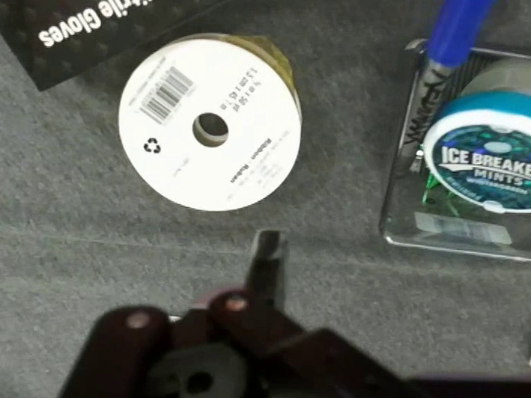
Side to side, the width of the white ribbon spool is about 101 mm.
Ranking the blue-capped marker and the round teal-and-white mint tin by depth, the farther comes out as the round teal-and-white mint tin.
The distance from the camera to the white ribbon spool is 317 mm.
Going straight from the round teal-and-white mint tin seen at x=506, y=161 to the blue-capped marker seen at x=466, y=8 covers 80 mm.
